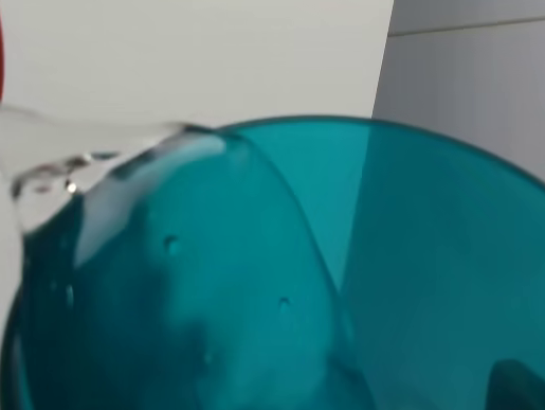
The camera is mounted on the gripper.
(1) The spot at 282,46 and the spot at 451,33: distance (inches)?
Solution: 11.9 in.
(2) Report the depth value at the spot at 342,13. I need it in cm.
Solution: 40.2 cm.
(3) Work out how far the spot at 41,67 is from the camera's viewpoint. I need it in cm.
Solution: 23.1 cm.
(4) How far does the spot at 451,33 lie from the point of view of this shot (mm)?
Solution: 595 mm.
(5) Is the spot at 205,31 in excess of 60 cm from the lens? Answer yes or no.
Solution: No.
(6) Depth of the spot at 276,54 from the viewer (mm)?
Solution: 345 mm.
